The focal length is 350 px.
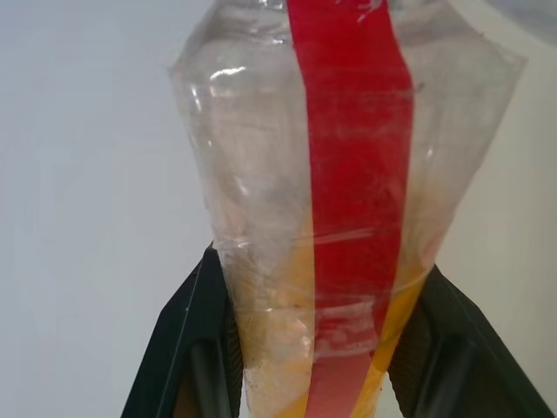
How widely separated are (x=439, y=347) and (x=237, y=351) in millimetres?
39

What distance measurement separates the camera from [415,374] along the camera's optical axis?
66mm

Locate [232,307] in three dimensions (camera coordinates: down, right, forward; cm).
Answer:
(1.9, -0.9, 6.9)

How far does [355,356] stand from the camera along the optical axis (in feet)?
0.220

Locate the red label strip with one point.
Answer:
(352, 201)

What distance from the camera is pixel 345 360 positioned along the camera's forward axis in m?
0.067

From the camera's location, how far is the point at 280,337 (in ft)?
0.220

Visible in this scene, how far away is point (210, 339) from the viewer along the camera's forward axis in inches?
2.41

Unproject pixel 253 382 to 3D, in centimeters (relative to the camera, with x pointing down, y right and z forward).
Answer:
(3.8, -0.6, 7.7)

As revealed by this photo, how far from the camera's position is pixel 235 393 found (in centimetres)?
7.2

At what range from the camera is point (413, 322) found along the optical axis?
0.216ft

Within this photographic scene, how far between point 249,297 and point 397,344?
32mm

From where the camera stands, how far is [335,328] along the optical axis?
6.4cm

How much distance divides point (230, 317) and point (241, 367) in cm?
1.4
